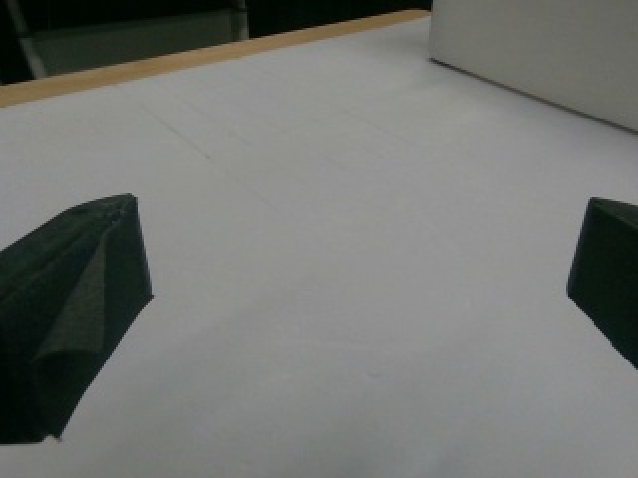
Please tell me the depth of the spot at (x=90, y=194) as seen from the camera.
0.250 metres
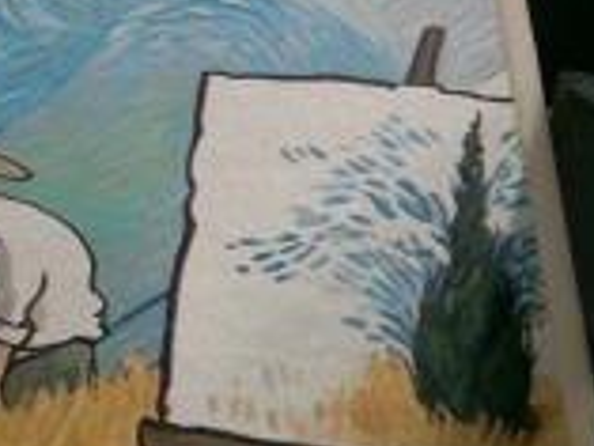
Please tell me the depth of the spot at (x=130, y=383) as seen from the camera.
0.079 metres
